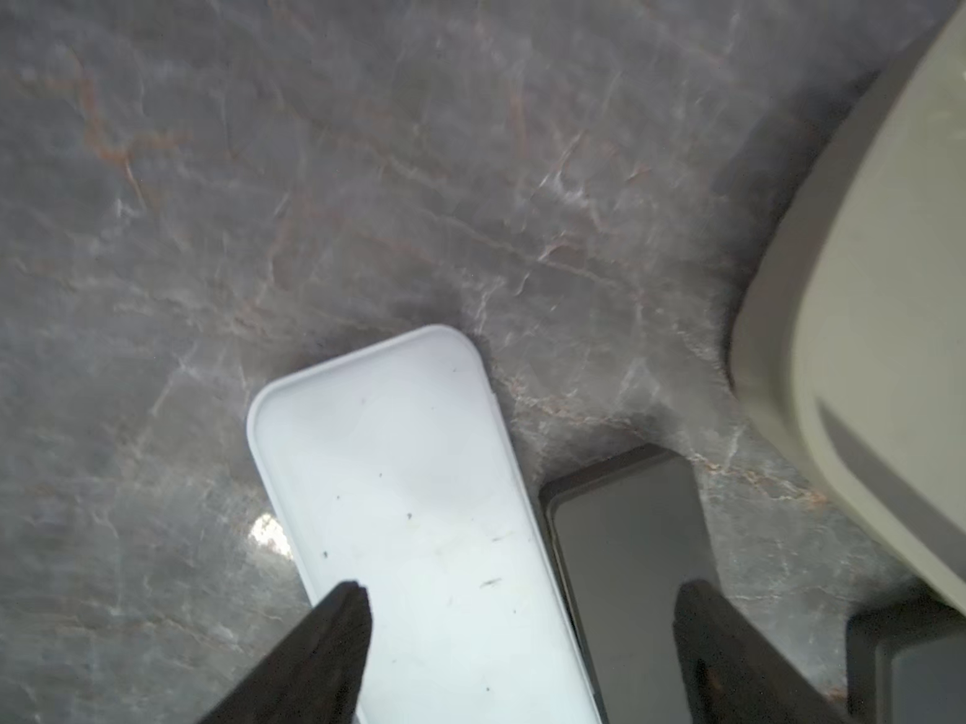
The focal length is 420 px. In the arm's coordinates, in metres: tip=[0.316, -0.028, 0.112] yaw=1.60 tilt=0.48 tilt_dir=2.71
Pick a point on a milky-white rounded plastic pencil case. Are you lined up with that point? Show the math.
Milky-white rounded plastic pencil case: pixel (418, 502)
Where the gripper would land: (473, 493)
Gap right in the picture ≈ -0.021 m
Gap up in the picture ≈ -0.002 m
Picture right, in the arm's axes = (cos(yaw), sin(yaw)) = (cos(1.60), sin(1.60)) = (-0.029, 1.000)
Picture up, in the arm's axes = (-sin(yaw), cos(yaw)) = (-1.000, -0.029)
Move = gap right × picture right + gap up × picture up = -0.021 × (-0.029, 1.000) + (-0.002) × (-1.000, -0.029) = (0.003, -0.021) m
New position = tip + move = (0.316, -0.028) + (0.003, -0.021) = (0.319, -0.049) m
Length of the move = √(0.003² + (-0.021)²) = 0.021 m
Lined up (within 0.02 m)? 0.021 ≥ 0.02, so no
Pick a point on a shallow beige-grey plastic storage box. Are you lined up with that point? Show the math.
Shallow beige-grey plastic storage box: pixel (946, 322)
Where the gripper would land: (473, 493)
Gap right in the picture ≈ 0.279 m
Gap up in the picture ≈ 0.067 m
Picture right, in the arm's axes = (cos(yaw), sin(yaw)) = (cos(1.60), sin(1.60)) = (-0.029, 1.000)
Picture up, in the arm's axes = (-sin(yaw), cos(yaw)) = (-1.000, -0.029)
Move = gap right × picture right + gap up × picture up = 0.279 × (-0.029, 1.000) + 0.067 × (-1.000, -0.029) = (-0.075, 0.277) m
New position = tip + move = (0.316, -0.028) + (-0.075, 0.277) = (0.241, 0.249) m
Length of the move = √((-0.075)² + 0.277²) = 0.287 m
Lined up (within 0.02 m)? 0.287 ≥ 0.02, so no
